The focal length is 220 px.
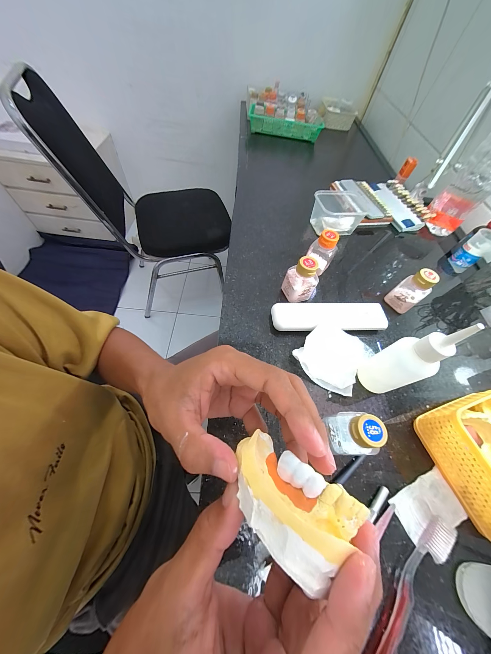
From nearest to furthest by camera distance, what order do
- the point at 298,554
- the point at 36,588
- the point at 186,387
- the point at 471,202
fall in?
the point at 298,554 → the point at 186,387 → the point at 36,588 → the point at 471,202

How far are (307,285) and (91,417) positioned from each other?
34.6 centimetres

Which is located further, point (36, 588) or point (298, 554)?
point (36, 588)

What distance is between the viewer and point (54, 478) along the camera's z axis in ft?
0.697

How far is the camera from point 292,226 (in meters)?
0.483

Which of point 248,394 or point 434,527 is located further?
point 434,527

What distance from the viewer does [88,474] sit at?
265 mm

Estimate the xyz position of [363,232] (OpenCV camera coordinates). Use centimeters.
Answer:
(27.4, -22.0, 50.3)

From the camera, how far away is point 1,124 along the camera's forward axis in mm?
935

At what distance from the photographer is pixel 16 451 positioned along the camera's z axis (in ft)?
0.581

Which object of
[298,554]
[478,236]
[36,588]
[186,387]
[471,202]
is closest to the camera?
[298,554]

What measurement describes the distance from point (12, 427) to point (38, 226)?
1.664 metres

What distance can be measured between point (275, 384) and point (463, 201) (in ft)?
2.221

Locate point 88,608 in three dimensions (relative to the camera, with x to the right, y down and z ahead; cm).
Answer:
(-23.6, 42.2, 32.4)

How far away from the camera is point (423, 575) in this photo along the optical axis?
0.211 meters

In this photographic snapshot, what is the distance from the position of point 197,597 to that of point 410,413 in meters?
0.311

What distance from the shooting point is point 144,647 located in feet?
0.334

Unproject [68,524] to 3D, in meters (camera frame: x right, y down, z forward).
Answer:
(-0.189, 0.212, 0.230)

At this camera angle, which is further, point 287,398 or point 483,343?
point 483,343

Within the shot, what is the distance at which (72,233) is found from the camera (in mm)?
1325

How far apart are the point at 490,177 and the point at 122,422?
2.729 ft

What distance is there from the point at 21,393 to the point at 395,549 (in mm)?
391

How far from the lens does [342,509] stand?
9.4 centimetres
